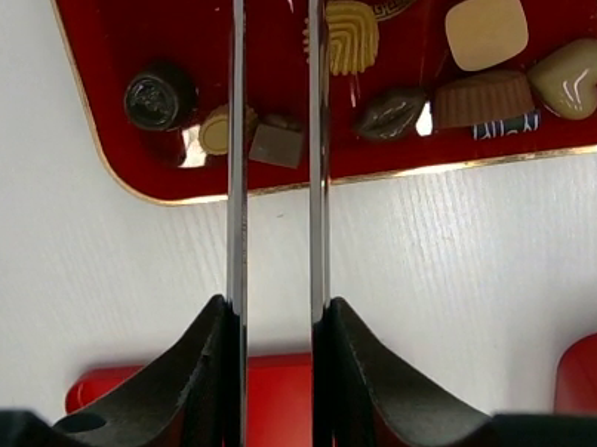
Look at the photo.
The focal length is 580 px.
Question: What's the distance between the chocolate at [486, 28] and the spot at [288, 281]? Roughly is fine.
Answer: Approx. 139 millimetres

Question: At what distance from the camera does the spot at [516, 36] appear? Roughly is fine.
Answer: Approx. 212 millimetres

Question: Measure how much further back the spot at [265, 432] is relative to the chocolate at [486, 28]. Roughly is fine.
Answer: Approx. 97 millimetres

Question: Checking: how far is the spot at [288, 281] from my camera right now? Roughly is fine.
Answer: Approx. 277 millimetres

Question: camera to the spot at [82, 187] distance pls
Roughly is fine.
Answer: Approx. 274 millimetres

